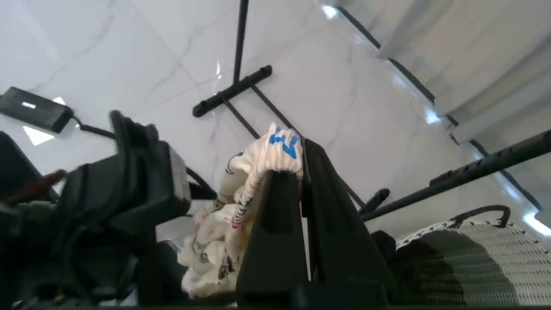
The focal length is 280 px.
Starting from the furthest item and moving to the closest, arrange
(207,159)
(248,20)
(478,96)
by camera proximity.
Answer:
(248,20), (478,96), (207,159)

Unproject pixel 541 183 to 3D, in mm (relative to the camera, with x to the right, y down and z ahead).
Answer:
(1156, 123, 1178)

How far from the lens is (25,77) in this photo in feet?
3.313

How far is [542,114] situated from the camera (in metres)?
1.035

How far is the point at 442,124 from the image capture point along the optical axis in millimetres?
1333

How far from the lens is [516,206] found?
122.5 centimetres

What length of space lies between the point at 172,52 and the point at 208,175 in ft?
1.896

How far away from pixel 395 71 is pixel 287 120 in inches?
26.50

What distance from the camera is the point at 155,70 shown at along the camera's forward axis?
113.6 cm

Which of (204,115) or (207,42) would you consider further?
(207,42)

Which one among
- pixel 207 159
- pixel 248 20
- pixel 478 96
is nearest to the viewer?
pixel 207 159

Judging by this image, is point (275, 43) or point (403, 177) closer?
point (403, 177)

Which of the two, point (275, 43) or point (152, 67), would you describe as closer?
point (152, 67)

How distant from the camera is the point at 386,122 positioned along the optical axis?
50.25 inches

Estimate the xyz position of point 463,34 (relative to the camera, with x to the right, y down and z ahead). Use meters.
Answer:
(0.788, -0.497, 1.135)

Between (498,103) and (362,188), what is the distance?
63.5cm

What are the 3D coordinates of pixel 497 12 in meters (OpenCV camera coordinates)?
(0.824, -0.524, 1.008)

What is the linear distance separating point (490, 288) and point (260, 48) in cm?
123.4

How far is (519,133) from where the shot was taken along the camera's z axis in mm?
1140

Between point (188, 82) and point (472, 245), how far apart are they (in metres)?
1.135

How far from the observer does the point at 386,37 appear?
1.374 meters

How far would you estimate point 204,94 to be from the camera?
1.139 metres

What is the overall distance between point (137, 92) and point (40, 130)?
34.4 cm
